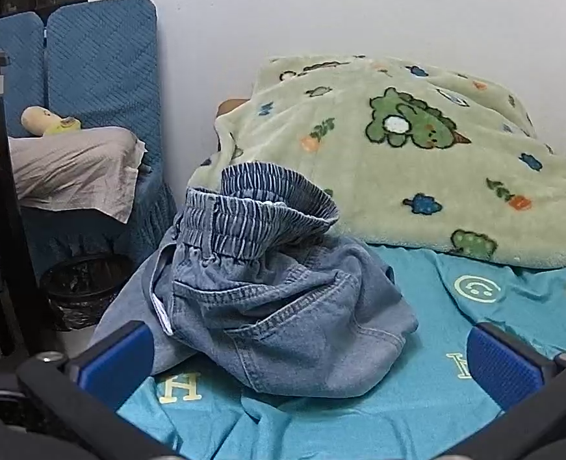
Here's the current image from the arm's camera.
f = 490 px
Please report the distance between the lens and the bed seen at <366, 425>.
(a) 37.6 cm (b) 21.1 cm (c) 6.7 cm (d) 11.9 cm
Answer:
(a)
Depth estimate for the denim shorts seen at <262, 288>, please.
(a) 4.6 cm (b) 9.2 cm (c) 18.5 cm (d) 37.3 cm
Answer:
(d)
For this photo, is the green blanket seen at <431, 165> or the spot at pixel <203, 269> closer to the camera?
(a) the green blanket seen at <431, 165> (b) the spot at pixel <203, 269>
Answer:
(b)
